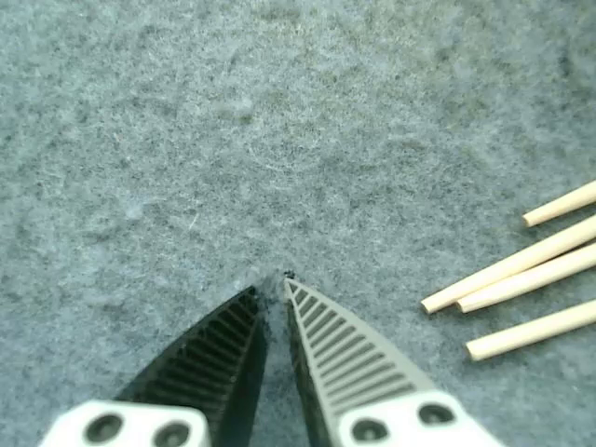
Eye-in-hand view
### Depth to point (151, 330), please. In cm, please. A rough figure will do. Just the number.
14

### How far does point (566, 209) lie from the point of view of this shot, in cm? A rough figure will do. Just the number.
13

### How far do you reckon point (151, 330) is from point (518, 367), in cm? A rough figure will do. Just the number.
11

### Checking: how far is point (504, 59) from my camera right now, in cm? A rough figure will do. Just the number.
13

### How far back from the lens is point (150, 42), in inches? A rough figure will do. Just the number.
6

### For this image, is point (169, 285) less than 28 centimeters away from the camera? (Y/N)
Y

